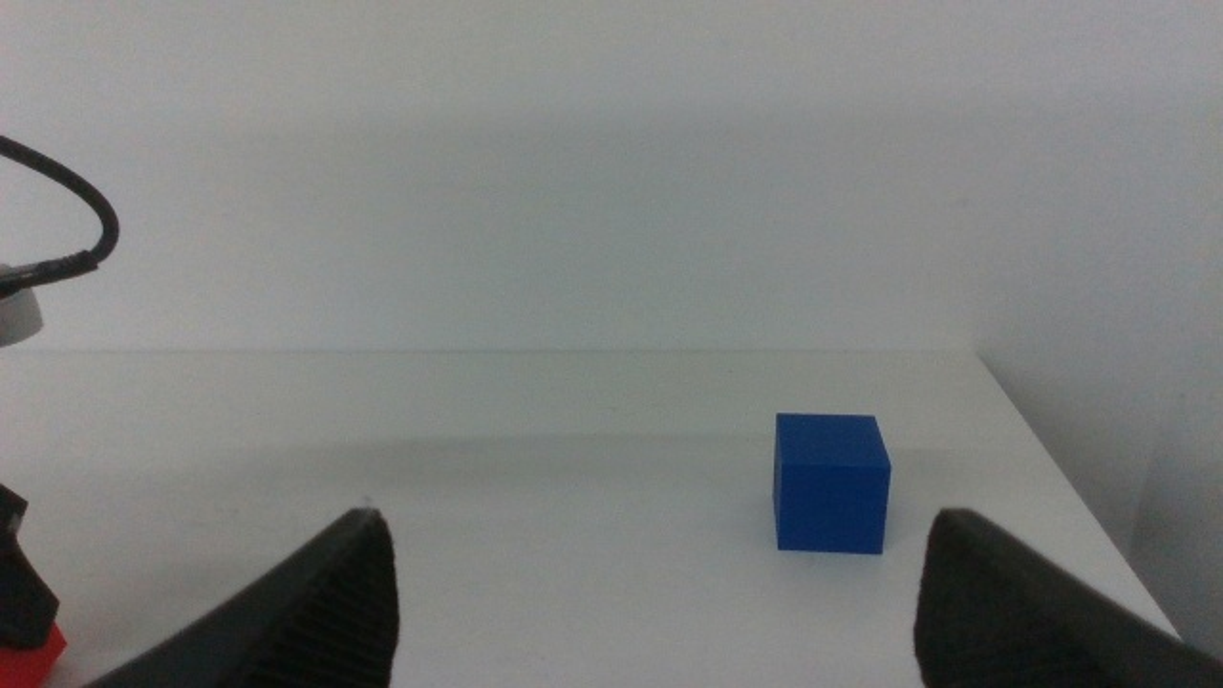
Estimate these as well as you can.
For this image, determine the depth of the blue cube.
Options: 217 millimeters | 415 millimeters | 113 millimeters
Answer: 415 millimeters
gripper aperture needed for the blue cube?
Options: 97 millimeters | 52 millimeters
Answer: 52 millimeters
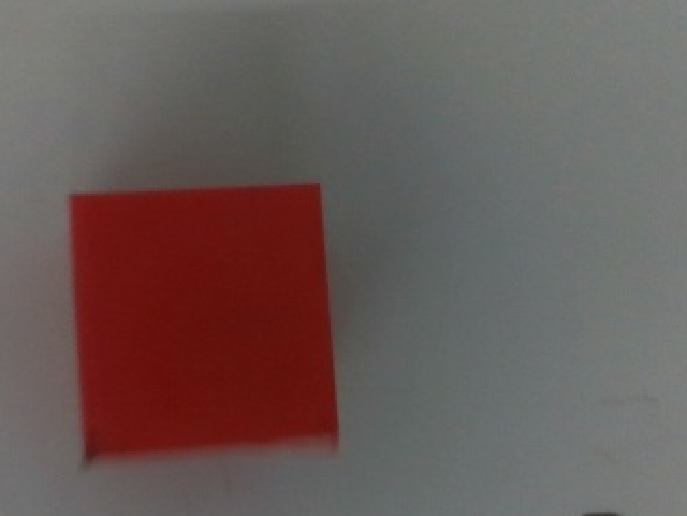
For this image, determine the depth of the red cube.
Options: 424 millimeters | 280 millimeters | 185 millimeters
Answer: 185 millimeters
gripper aperture needed for the red cube?
Options: 25 millimeters | 51 millimeters | 102 millimeters
Answer: 51 millimeters
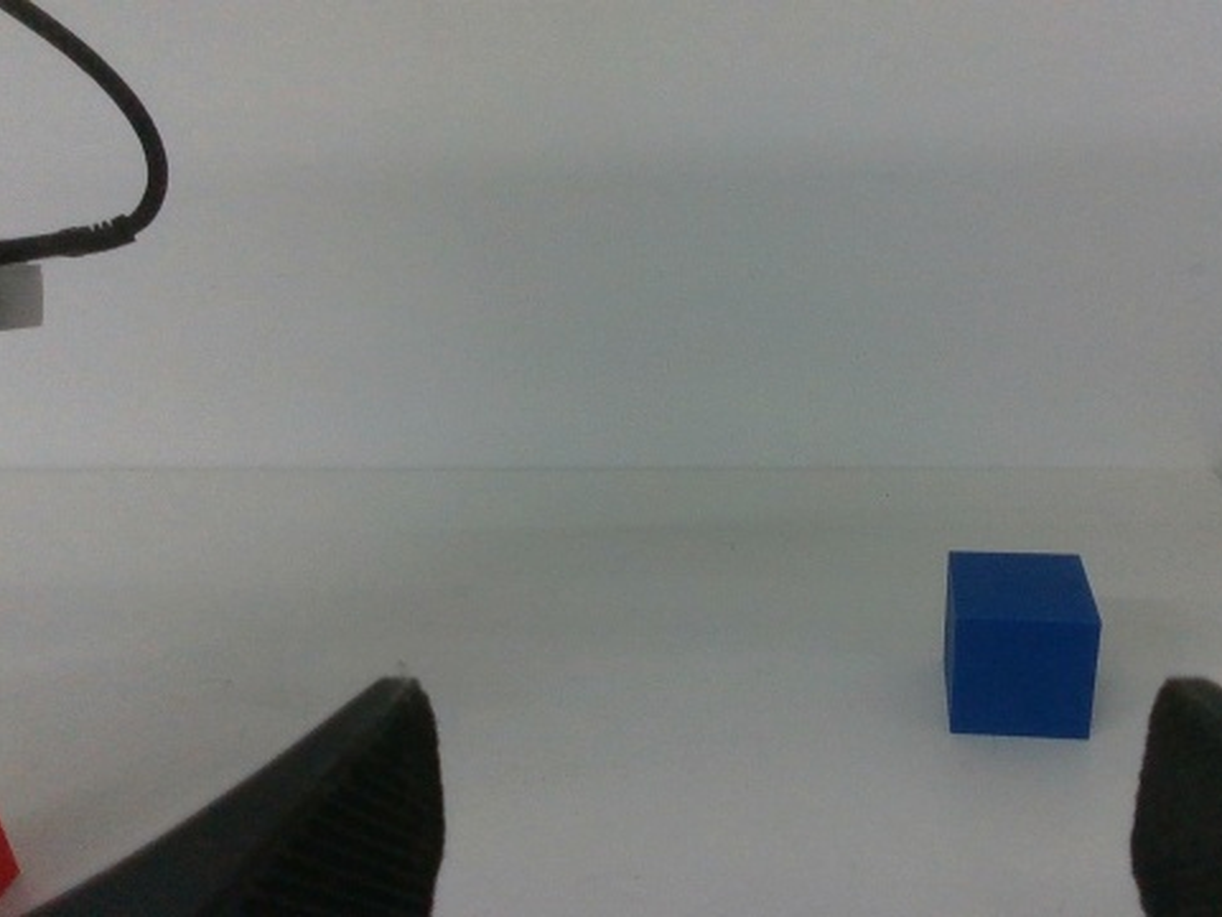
For this image, determine the depth of the blue cube.
Options: 745 millimeters | 411 millimeters
Answer: 411 millimeters
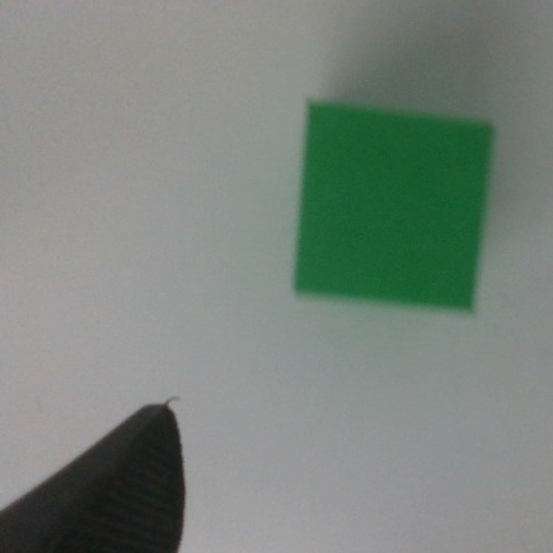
For this image, determine the depth of the small matte bright-green cube.
Options: 735 millimeters | 178 millimeters | 362 millimeters | 88 millimeters
Answer: 178 millimeters
